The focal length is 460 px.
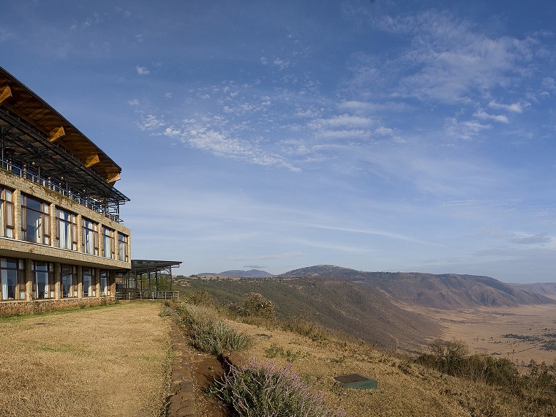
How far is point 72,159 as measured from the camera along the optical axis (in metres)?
29.9

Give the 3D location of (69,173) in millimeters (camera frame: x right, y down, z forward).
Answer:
(-14864, -2477, 32180)

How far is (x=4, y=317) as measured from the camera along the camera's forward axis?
20034mm

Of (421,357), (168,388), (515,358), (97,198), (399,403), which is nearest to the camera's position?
(168,388)

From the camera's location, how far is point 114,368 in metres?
10.2

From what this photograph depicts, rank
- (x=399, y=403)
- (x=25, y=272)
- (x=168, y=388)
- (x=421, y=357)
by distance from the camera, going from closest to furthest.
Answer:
(x=168, y=388) → (x=399, y=403) → (x=421, y=357) → (x=25, y=272)

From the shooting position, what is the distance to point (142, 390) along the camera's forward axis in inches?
345

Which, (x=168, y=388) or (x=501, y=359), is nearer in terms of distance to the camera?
(x=168, y=388)

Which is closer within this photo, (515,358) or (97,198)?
(97,198)

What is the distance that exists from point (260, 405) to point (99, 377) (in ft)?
11.7

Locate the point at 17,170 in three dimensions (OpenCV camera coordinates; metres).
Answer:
(-16.65, -2.41, 28.76)

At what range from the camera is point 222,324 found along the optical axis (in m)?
16.4

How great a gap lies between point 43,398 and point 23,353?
342 cm

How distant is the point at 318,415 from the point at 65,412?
3929 millimetres

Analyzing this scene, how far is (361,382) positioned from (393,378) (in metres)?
2.01

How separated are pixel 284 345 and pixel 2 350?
9.81 meters

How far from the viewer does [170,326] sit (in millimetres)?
19114

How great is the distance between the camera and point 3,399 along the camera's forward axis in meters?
6.94

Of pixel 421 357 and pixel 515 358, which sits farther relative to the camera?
pixel 515 358

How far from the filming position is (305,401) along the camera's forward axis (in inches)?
313

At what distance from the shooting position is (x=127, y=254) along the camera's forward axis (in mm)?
42497

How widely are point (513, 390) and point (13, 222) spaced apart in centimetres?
2302

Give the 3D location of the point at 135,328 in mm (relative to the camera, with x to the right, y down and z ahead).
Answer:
(-5569, 4666, 17704)
